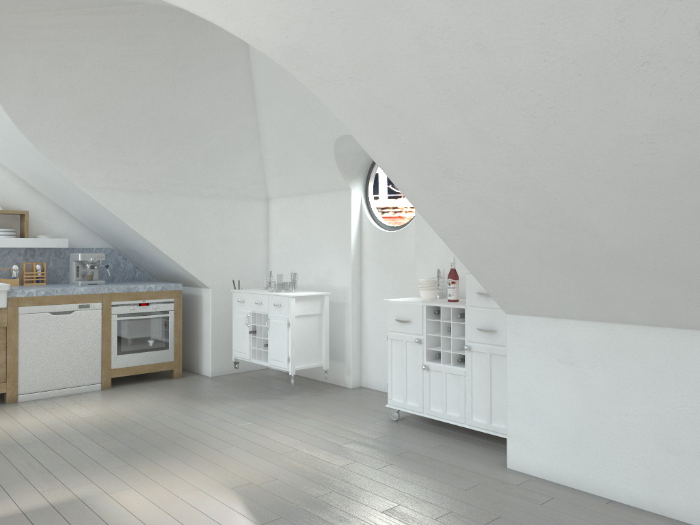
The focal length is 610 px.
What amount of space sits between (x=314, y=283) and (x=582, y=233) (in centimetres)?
379

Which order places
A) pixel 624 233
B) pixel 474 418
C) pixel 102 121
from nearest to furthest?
1. pixel 624 233
2. pixel 474 418
3. pixel 102 121

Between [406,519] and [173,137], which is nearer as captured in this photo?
[406,519]

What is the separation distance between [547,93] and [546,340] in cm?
176

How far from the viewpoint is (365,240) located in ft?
18.9

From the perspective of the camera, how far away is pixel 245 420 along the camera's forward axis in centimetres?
462

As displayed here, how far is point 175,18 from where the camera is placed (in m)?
4.33

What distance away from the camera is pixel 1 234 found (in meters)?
5.78

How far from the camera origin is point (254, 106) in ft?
18.0

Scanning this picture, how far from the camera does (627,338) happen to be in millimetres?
3061

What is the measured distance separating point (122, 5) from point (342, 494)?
10.9ft

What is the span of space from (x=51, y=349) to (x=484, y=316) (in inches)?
151

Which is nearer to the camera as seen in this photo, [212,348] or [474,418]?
[474,418]

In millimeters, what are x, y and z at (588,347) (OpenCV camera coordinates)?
(1263, 548, 3213)

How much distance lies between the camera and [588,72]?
1.91 meters

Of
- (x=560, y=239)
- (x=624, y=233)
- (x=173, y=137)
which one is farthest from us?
(x=173, y=137)

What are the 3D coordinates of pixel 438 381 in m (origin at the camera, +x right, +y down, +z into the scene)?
(0.62, 0.96, 4.25)

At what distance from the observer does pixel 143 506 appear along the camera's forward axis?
304cm

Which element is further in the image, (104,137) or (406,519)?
(104,137)

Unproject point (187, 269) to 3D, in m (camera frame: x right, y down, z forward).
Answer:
(-1.63, 0.25, 6.08)

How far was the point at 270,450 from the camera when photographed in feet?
12.8

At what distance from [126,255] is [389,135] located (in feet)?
16.0

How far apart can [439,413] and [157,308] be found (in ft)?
10.4
